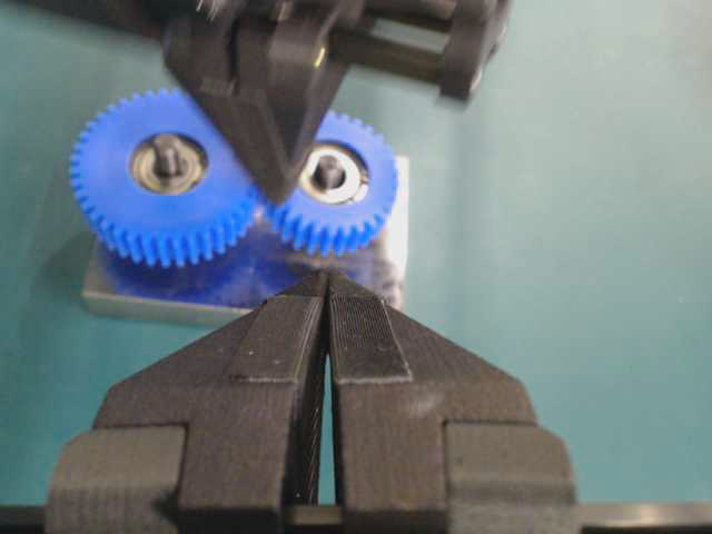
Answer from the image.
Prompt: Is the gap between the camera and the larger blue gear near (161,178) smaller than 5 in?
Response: no

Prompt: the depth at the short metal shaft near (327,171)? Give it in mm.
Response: about 293 mm

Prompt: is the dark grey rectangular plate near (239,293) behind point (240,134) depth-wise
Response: yes

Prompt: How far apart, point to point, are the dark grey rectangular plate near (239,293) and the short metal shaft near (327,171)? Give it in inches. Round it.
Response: about 3 in

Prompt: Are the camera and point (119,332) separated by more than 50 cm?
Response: no

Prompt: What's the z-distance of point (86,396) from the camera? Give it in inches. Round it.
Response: about 12 in

